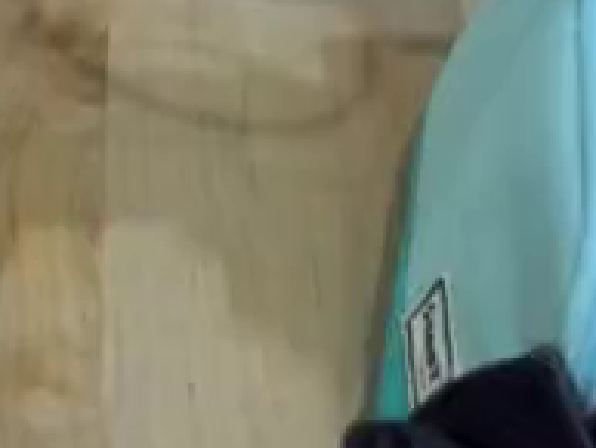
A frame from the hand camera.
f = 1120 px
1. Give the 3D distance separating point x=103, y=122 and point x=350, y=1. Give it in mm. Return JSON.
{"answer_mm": 124}
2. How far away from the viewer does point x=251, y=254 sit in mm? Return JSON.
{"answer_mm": 332}
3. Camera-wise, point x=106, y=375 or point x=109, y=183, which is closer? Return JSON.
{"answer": "point x=106, y=375"}
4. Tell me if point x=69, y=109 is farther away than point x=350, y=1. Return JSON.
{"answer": false}
